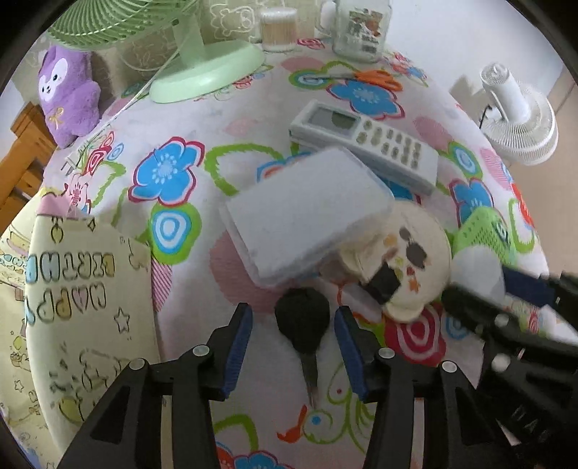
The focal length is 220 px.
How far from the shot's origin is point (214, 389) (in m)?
0.062

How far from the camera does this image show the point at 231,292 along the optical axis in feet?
0.426

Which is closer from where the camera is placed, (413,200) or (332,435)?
(332,435)

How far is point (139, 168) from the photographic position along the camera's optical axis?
16.4 centimetres

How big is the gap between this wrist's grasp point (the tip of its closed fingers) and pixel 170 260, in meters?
0.088

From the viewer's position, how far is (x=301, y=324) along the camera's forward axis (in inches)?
4.63

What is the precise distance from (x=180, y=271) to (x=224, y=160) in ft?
0.306

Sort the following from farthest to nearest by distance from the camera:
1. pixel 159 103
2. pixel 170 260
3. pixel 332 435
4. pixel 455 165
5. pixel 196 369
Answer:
pixel 159 103 → pixel 455 165 → pixel 170 260 → pixel 332 435 → pixel 196 369

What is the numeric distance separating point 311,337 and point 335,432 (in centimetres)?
6.7

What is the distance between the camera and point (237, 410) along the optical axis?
0.107m

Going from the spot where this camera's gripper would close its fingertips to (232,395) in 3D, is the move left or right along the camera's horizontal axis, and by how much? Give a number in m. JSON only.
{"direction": "left", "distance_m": 0.035}

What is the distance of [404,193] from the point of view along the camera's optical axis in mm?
150

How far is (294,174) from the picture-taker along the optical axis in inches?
4.61

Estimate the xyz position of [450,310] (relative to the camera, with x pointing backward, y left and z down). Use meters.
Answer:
(-0.098, -0.089, 0.033)

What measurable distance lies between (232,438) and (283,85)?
12.58 inches

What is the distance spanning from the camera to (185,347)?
0.391ft

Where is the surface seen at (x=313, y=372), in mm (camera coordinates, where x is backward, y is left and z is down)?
(-115, -13, 70)

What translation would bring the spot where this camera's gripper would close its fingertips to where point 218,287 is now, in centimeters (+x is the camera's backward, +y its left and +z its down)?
(0.0, 4.5, -1.3)

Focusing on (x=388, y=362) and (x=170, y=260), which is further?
(x=170, y=260)

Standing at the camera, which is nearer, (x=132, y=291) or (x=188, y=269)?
(x=132, y=291)

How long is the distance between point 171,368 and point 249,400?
6.2 centimetres

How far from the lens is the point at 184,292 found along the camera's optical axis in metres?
0.130

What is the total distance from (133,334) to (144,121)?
0.803ft

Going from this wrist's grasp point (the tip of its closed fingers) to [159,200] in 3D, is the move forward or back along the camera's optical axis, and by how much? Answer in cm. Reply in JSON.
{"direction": "forward", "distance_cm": 2.1}

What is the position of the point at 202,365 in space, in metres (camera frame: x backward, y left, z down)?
(-0.069, 0.033, 0.042)

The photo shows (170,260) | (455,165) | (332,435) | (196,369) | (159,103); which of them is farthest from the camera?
(159,103)

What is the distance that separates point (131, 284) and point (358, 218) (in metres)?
0.131
